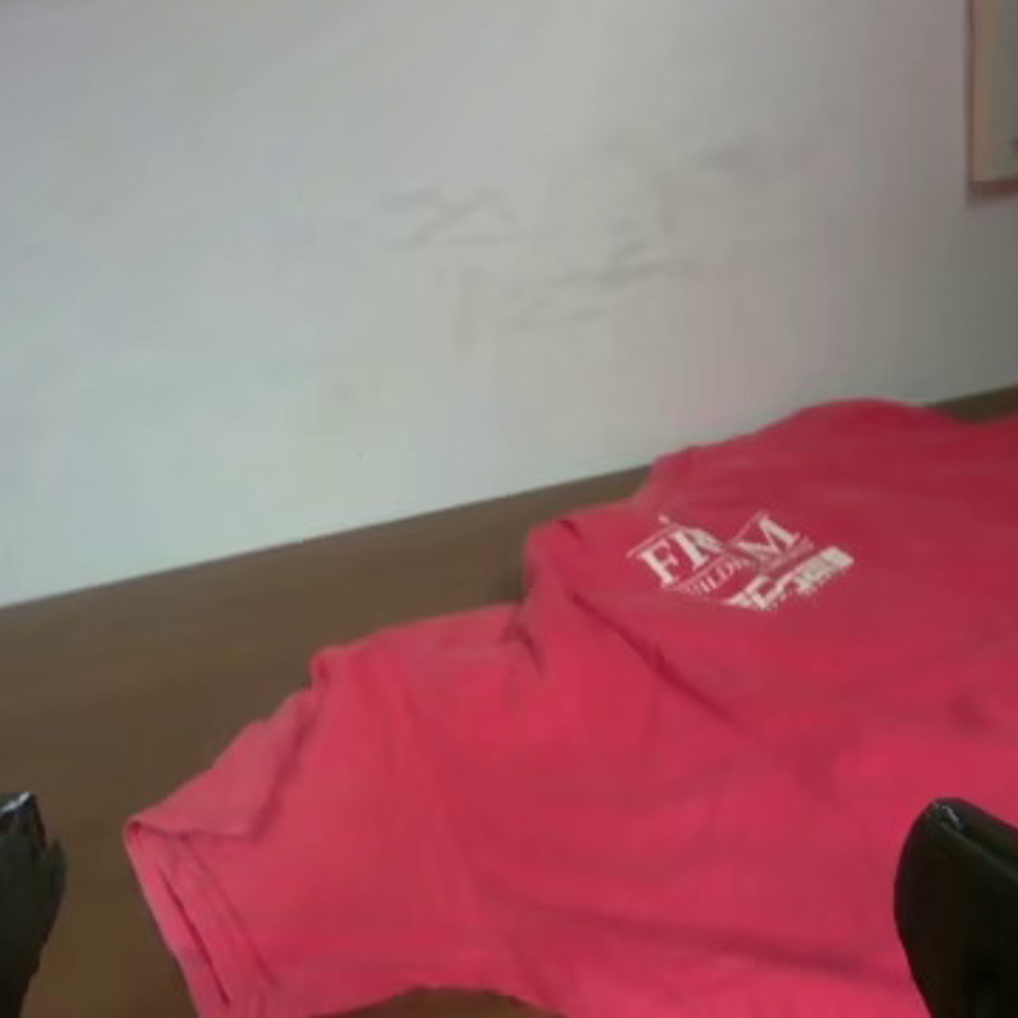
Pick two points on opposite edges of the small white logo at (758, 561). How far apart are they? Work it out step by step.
Real size ≈ 10.8 cm
Endpoints: (640, 561), (852, 561)
Size in the image = 852 - 640 = 212 px
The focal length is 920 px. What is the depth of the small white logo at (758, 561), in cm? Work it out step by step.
Depth = focal length × real size / size in the image = 920 × 10.8 / 212 = 46.9 cm
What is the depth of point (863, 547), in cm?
47.2
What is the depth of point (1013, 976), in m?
0.077
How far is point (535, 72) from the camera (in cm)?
54.2
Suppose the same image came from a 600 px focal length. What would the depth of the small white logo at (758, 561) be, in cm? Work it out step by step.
Depth = focal length × real size / size in the image = 600 × 10.8 / 212 = 30.6 cm
